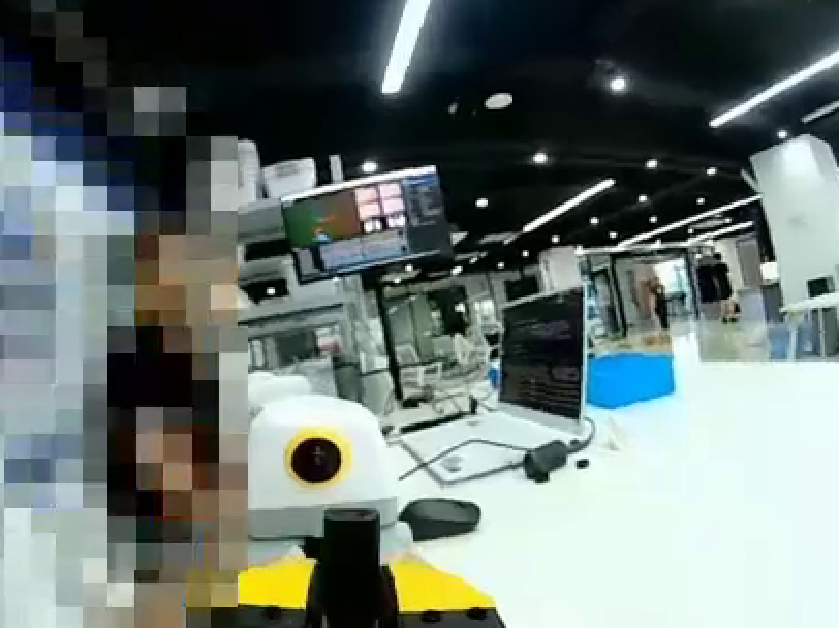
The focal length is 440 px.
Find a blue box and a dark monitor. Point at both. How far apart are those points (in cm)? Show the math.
Blue box: at (620, 381), depth ~ 84.9 cm
Dark monitor: at (373, 222), depth ~ 157.0 cm
Difference in the image plane ~ 77.2 cm
Depth difference = 157.0 - 84.9 = 72.1 cm
Straight-line distance = sqrt(difference in the image plane**2 + depth difference**2) = sqrt(77.2**2 + 72.1**2) = 105.6 cm
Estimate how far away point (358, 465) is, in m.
0.182
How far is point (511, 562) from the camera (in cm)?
37.1
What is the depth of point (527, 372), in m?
0.826
